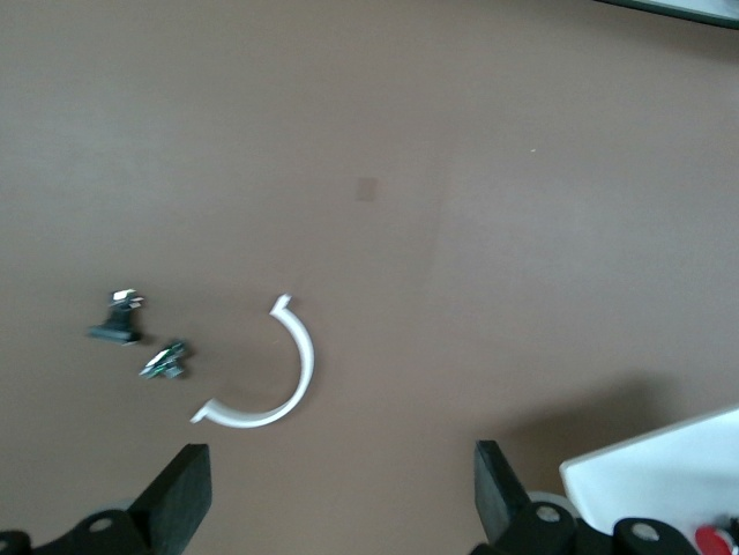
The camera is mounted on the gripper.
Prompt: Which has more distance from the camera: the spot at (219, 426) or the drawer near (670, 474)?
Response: The spot at (219, 426).

